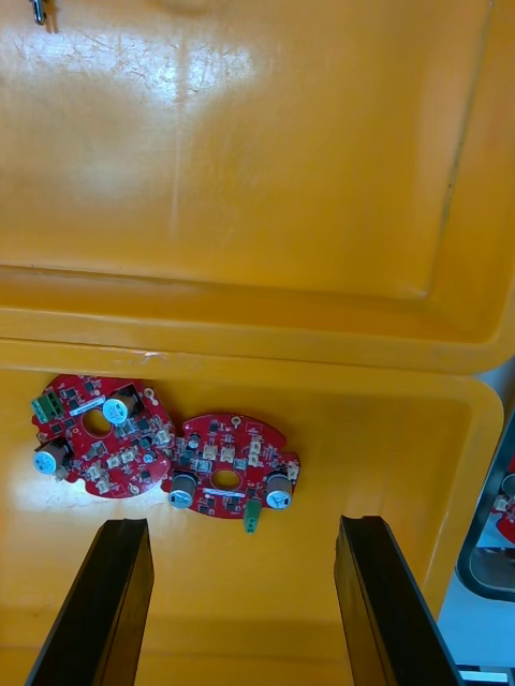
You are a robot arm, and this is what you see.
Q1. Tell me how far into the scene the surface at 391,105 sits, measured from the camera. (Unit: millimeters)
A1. 221 mm.

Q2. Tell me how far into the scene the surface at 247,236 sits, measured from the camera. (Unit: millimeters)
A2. 240 mm.

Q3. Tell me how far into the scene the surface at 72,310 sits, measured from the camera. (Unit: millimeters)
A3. 188 mm.

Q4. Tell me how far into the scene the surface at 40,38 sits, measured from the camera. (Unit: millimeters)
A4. 208 mm.

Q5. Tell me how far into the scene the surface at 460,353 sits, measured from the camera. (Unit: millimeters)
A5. 193 mm.

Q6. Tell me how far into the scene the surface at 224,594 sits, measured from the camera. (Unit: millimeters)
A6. 321 mm.

